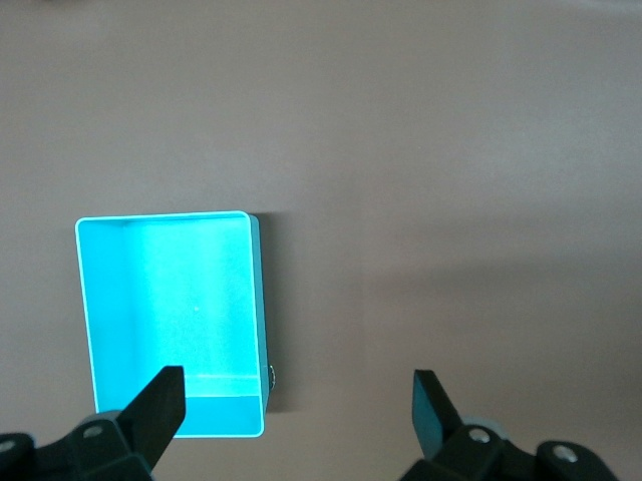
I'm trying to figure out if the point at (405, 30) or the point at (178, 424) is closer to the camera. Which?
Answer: point at (178, 424)
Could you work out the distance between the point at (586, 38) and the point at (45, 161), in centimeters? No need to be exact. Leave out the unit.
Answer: 86
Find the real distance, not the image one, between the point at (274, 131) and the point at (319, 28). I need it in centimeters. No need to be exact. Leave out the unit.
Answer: 17
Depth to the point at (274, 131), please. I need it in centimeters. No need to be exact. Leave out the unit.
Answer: 60
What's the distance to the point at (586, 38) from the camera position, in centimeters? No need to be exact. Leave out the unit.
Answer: 58
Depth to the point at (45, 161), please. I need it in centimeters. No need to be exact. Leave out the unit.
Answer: 62
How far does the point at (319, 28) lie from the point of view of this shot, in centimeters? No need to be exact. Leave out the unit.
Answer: 59
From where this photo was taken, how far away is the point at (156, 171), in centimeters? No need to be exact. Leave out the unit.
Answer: 61
